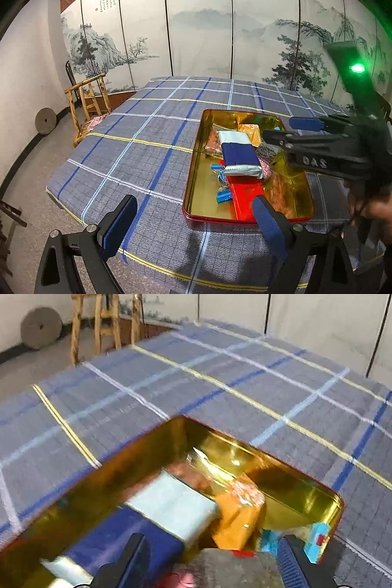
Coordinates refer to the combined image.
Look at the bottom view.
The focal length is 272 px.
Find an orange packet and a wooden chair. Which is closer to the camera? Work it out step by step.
Orange packet: at (240, 518), depth ≈ 19.8 cm
Wooden chair: at (108, 315), depth ≈ 111.9 cm
Compare the depths: 19.8 < 111.9
Closer to the camera: orange packet
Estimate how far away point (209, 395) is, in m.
0.379
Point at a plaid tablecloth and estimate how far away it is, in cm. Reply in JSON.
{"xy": [387, 443], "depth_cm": 32.5}
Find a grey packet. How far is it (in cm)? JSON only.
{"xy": [240, 578], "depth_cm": 15.7}
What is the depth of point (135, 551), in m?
0.101
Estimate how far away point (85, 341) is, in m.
2.368
